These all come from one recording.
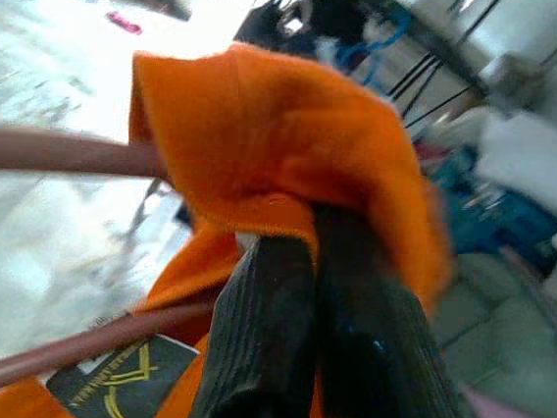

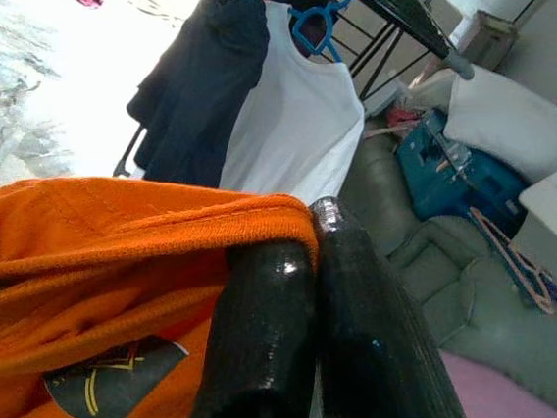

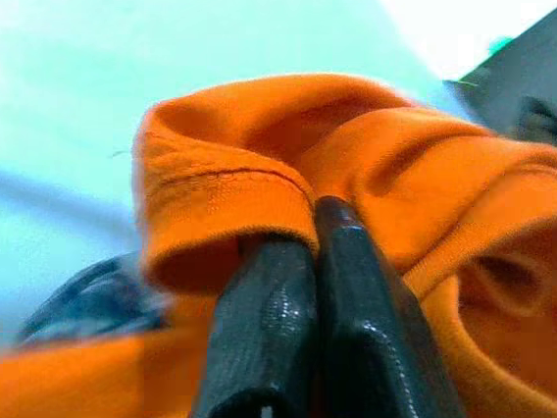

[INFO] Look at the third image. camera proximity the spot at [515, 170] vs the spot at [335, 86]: The spot at [515, 170]
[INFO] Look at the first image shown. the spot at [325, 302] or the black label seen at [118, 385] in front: The spot at [325, 302]
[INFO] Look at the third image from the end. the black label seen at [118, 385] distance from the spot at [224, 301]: 0.047 meters
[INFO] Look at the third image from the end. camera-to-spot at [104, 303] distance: 0.912 meters
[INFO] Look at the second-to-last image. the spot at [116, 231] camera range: 0.095 meters
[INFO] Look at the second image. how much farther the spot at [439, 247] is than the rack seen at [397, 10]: 0.360 meters
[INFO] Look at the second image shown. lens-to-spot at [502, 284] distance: 0.860 meters
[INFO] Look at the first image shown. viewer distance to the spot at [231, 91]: 0.076 meters
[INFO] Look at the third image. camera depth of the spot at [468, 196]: 0.086 meters
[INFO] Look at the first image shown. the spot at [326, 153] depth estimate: 0.081 meters
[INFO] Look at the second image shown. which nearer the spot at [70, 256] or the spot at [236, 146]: The spot at [70, 256]
